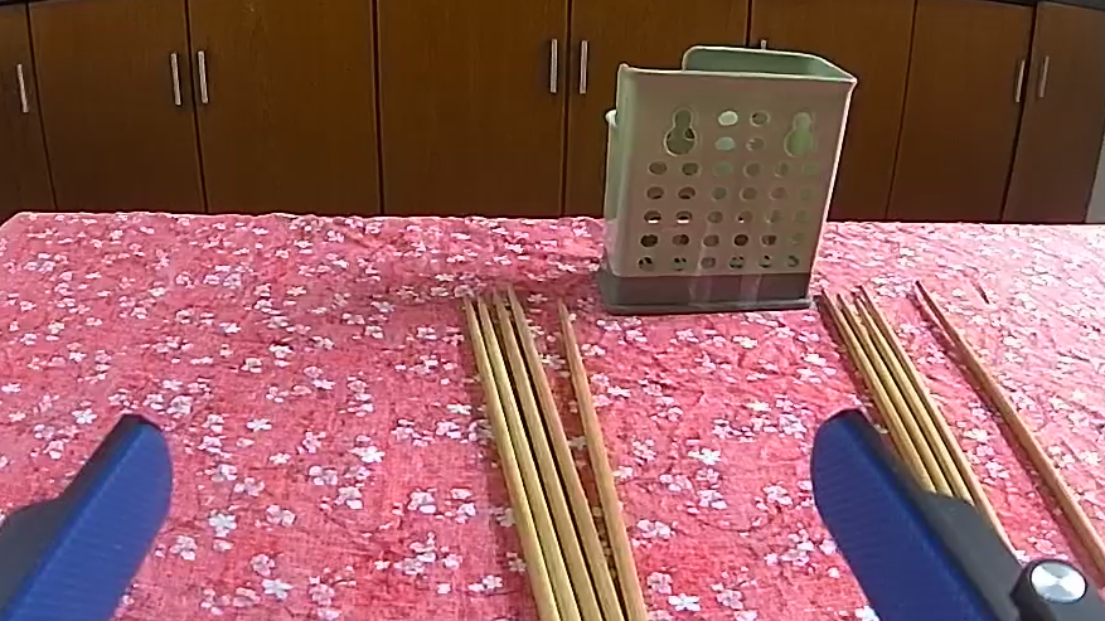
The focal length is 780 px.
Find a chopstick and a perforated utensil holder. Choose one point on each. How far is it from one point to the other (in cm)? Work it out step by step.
Chopstick: pixel (536, 367), depth ≈ 38.5 cm
Perforated utensil holder: pixel (725, 145), depth ≈ 40.6 cm
Offset in the image plane ≈ 15.4 cm
Depth offset = 40.6 − 38.5 = 2.1 cm
Distance = √(offset in the image plane² + depth offset²) = √(15.4² + 2.1²) = 15.5 cm
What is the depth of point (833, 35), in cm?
154.3
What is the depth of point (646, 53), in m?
1.538
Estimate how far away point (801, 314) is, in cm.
44.5
